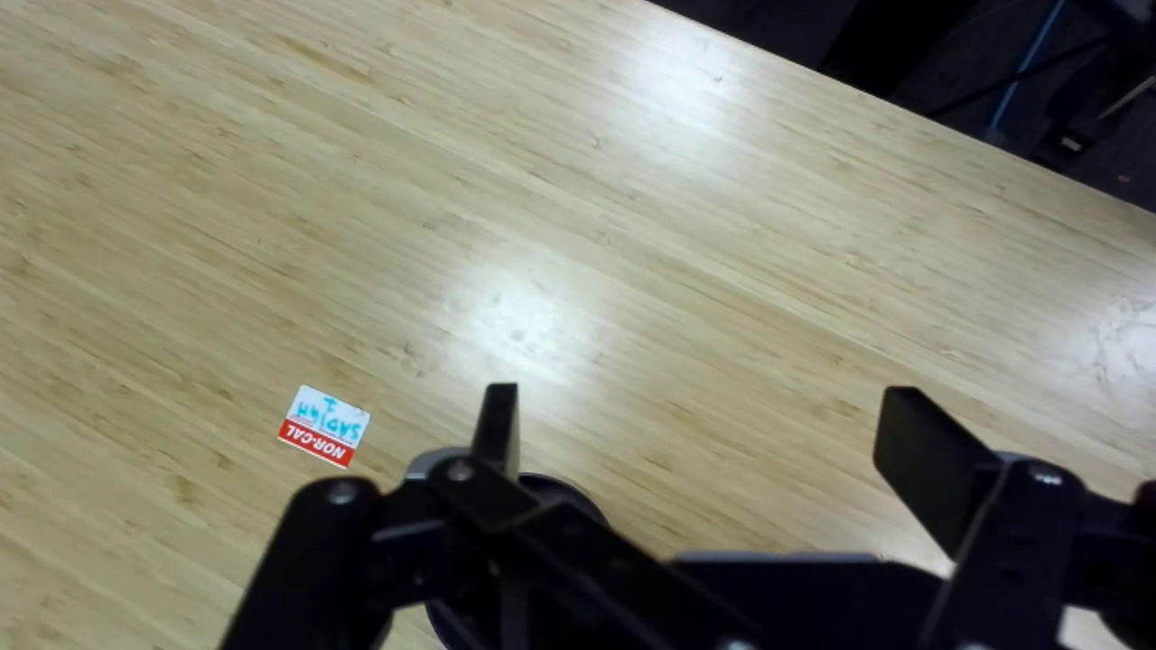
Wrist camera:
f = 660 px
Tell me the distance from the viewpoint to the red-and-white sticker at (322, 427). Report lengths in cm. 41.9 centimetres or so.
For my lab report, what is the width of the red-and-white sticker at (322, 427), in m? Probably around 0.050 metres.
